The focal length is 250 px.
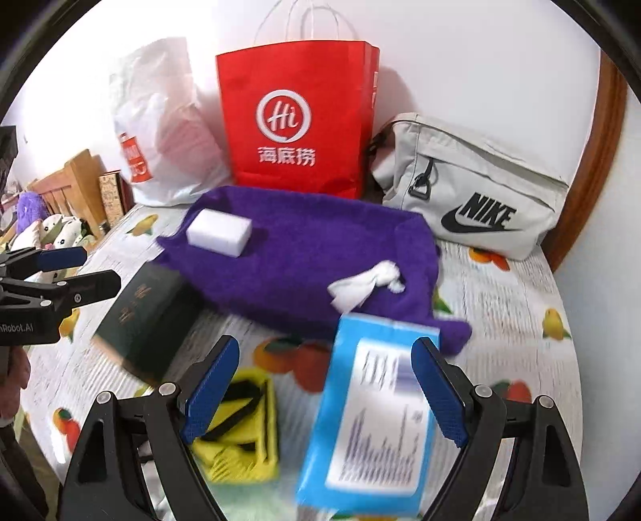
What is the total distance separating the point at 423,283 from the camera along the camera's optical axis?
259 mm

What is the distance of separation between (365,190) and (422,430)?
382mm

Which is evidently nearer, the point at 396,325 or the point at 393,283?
the point at 396,325

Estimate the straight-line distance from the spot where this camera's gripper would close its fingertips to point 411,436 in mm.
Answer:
98

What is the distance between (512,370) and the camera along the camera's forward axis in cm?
21.7

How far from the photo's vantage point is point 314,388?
8.53 inches

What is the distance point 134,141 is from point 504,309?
2.059ft

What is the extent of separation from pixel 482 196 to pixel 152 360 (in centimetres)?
45.2

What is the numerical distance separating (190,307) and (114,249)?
0.281 metres

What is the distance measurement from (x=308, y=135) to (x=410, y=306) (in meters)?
0.268

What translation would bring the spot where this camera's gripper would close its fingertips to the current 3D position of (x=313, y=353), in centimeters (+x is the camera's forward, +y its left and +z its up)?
(11.0, 1.4, -4.5)

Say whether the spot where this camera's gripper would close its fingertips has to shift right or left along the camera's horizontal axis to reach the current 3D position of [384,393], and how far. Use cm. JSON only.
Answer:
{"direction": "right", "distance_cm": 4.1}

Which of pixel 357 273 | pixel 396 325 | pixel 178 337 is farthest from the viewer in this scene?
pixel 357 273

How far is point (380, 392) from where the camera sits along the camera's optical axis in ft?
0.523

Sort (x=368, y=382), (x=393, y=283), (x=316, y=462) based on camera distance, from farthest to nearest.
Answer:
(x=393, y=283) > (x=368, y=382) > (x=316, y=462)

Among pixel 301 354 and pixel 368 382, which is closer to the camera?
pixel 368 382

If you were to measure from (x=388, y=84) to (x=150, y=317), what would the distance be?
0.481m

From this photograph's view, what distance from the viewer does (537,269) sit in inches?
13.14

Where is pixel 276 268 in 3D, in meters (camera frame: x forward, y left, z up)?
(0.309, 0.063, 0.005)

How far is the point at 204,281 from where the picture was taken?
0.272 m

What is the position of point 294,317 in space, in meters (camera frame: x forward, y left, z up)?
(0.232, 0.030, -0.043)

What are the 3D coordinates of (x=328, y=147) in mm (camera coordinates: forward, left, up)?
(323, -4, 180)

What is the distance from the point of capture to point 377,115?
37.3cm

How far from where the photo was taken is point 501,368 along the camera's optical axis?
22.1 cm

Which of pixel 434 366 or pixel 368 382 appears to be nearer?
pixel 434 366

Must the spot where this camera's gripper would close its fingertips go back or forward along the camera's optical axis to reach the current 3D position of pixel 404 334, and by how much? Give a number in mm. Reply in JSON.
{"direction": "forward", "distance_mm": 61}

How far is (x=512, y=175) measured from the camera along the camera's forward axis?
27.1cm
